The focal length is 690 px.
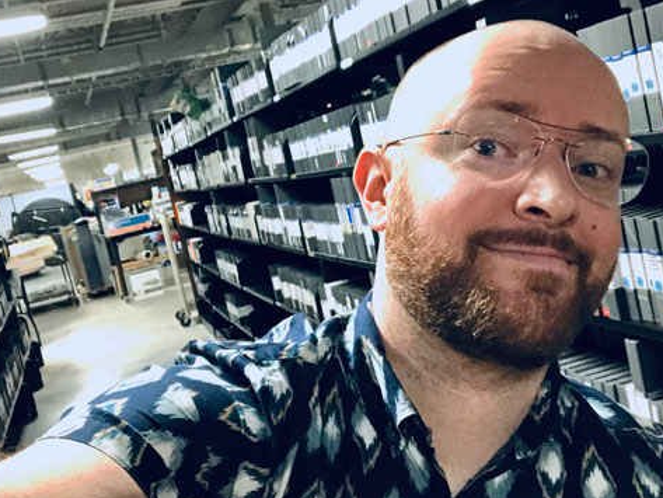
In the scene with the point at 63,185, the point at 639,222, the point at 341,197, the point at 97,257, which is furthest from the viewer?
the point at 63,185

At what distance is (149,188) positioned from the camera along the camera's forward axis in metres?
12.9

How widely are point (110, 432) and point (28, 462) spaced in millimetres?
84

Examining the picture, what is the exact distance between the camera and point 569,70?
101 centimetres

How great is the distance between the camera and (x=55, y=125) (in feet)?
41.9

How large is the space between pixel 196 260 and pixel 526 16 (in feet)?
20.6

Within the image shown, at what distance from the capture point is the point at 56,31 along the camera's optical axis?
28.6 ft

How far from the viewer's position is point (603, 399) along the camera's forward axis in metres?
1.11

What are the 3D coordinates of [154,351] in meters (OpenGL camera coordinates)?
(-1.84, -1.07, -7.20)

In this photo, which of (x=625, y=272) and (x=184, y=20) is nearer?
(x=625, y=272)

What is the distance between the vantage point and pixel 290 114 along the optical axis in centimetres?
481

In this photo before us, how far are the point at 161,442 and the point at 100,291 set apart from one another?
1235 cm

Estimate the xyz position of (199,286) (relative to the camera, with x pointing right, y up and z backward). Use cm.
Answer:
(-157, -45, -824)

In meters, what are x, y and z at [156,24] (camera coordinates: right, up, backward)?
(-2.42, 3.10, -9.44)

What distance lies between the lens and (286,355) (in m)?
0.91

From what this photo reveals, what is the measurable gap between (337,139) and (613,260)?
100 inches

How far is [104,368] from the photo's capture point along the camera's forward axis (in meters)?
6.93

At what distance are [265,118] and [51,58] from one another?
20.0 feet

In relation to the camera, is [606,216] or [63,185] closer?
[606,216]

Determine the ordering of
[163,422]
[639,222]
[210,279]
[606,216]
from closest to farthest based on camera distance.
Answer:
[163,422]
[606,216]
[639,222]
[210,279]

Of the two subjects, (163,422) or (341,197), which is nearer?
(163,422)

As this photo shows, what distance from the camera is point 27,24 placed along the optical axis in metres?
5.43

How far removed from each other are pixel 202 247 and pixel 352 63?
195 inches
